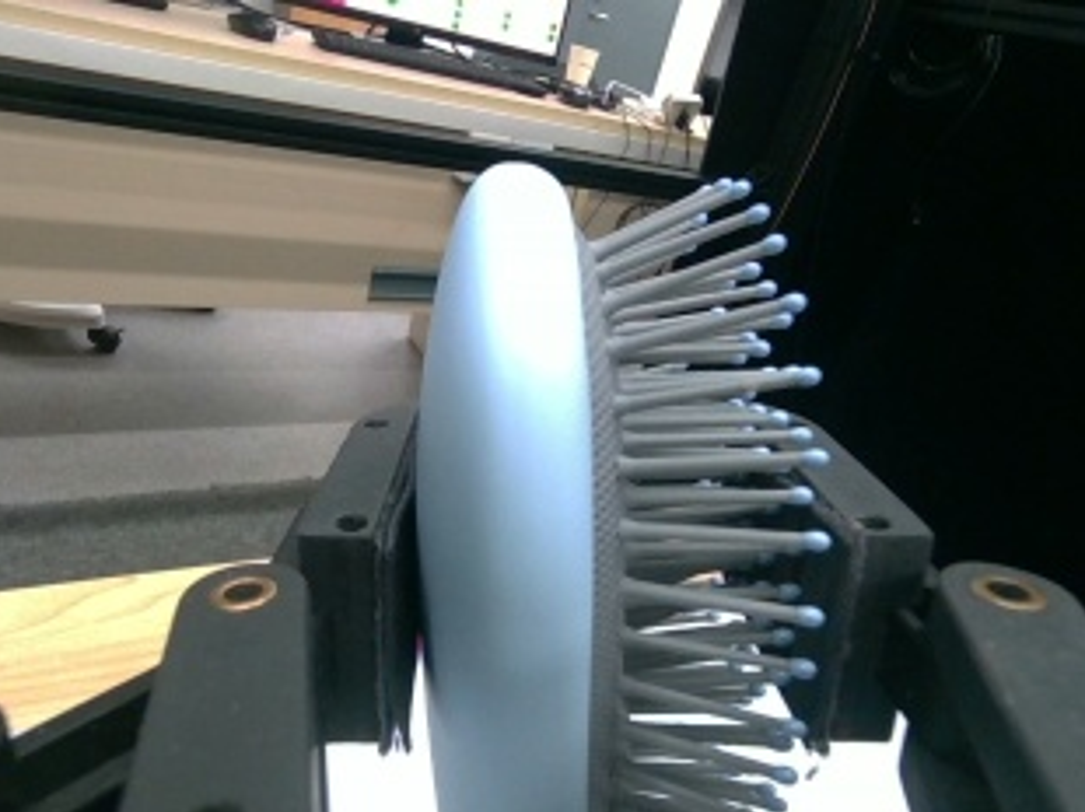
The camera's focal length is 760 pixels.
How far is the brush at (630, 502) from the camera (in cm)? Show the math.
Real size ≈ 4.4 cm
Edge pixels: (418, 502), (810, 502)
Size in pixels = 810 − 418 = 392 px
Depth = focal length × real size ÷ size in pixels = 760 × 4.4 ÷ 392 = 8.5 cm
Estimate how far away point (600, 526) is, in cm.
7.4
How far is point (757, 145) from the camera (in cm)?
122.7
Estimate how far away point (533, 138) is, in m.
1.299
